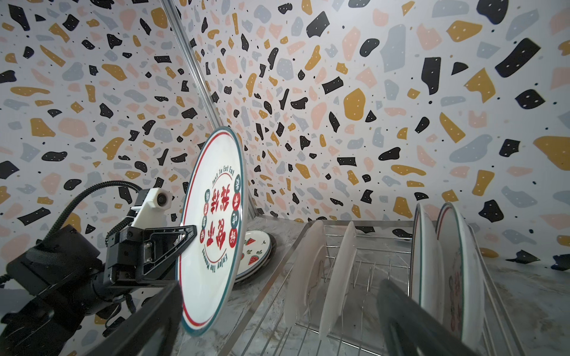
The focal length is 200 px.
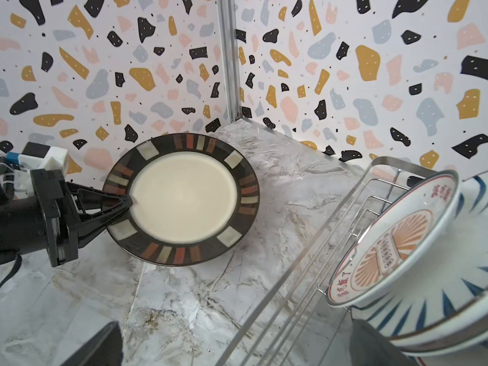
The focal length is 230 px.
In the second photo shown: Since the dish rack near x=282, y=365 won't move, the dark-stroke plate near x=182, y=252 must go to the right in the image to meet it.
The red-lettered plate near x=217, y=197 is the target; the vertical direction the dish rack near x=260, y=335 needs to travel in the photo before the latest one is up.
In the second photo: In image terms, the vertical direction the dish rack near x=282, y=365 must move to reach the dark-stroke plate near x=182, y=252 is up.
